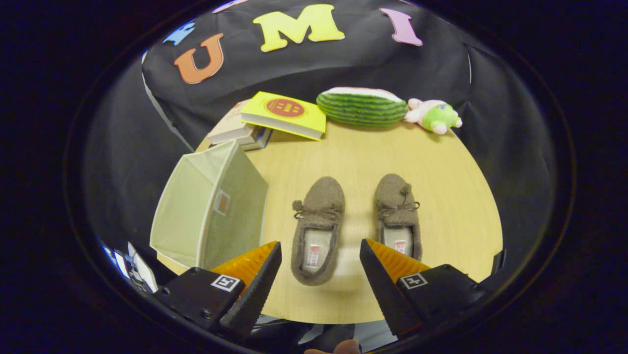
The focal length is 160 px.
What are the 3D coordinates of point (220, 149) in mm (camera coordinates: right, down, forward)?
(-199, -79, 275)

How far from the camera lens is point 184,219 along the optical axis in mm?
284

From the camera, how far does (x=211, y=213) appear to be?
0.190 metres

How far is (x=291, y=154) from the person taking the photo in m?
0.478

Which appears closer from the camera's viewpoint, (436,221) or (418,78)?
(436,221)

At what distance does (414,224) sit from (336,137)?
38.5 centimetres

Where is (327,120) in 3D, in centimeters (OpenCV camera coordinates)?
(2.9, -27.1, 56.6)

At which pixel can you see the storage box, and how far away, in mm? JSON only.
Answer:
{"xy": [211, 206], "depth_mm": 191}

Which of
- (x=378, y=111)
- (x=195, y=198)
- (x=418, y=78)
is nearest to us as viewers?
(x=195, y=198)

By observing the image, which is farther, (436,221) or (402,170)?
(402,170)

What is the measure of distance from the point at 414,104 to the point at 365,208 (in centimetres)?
53.8

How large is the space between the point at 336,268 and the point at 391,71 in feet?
2.810

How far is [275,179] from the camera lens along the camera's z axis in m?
0.418

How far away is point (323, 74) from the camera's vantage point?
54.7 cm

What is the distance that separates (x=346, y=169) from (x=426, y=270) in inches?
13.69

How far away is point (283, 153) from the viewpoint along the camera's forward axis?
486 mm

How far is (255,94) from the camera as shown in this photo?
60.8 centimetres

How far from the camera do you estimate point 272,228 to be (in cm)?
32.6
